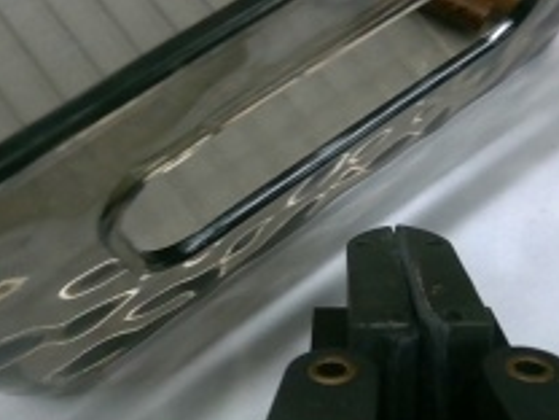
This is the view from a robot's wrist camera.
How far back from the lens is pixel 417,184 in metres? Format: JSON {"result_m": 0.133}
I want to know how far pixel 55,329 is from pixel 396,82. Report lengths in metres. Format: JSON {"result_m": 0.094}
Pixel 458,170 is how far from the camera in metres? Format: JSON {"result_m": 0.134}
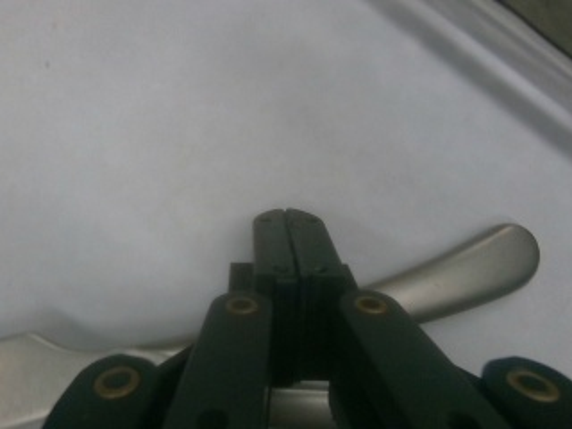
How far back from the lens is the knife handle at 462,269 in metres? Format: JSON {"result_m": 0.116}
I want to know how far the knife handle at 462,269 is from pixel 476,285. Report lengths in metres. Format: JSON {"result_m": 0.006}
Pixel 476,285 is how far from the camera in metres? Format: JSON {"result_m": 0.117}
